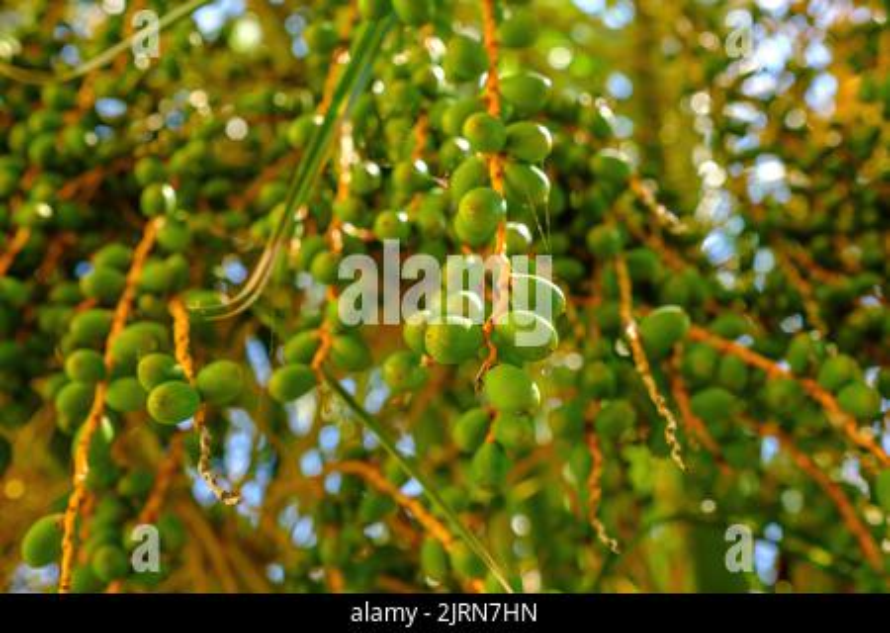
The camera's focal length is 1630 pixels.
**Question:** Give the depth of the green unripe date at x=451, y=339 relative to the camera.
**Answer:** about 53.9 centimeters

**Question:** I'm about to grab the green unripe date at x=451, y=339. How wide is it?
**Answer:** about 1.6 centimeters

